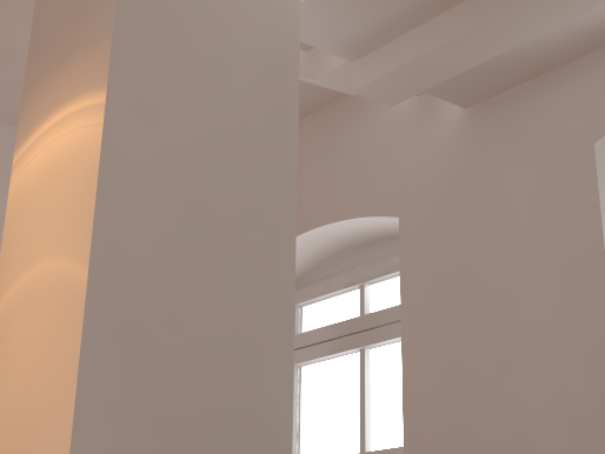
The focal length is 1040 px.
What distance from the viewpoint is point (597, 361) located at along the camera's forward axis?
3783 millimetres

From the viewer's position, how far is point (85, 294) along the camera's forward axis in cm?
281

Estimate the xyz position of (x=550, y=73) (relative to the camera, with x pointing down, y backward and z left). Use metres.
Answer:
(-0.64, -4.26, -1.03)

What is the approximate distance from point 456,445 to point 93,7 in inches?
88.6

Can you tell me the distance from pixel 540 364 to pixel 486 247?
58 centimetres

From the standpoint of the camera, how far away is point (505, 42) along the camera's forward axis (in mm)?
3792

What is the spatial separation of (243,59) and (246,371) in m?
1.01

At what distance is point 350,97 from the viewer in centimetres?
533

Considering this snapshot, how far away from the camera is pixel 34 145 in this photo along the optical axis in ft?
11.0

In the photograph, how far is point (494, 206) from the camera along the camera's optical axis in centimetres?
435

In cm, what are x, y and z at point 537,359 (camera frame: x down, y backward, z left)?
(51, -401, -90)

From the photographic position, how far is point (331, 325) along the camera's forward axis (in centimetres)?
558

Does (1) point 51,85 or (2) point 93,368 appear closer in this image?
(2) point 93,368

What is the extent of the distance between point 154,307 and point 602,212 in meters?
1.84

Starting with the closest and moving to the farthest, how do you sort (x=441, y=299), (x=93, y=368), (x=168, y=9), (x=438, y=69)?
(x=93, y=368)
(x=168, y=9)
(x=438, y=69)
(x=441, y=299)

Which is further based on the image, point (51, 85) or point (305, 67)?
point (305, 67)

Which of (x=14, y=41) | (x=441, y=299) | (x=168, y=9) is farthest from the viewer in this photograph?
(x=14, y=41)

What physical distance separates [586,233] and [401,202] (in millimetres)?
1091

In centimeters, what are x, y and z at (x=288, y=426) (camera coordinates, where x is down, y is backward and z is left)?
(58, -312, 4)

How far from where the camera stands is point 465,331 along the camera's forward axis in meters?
4.34

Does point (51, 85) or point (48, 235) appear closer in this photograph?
point (48, 235)

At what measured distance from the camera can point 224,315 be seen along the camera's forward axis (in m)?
3.07

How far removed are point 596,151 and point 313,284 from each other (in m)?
2.20
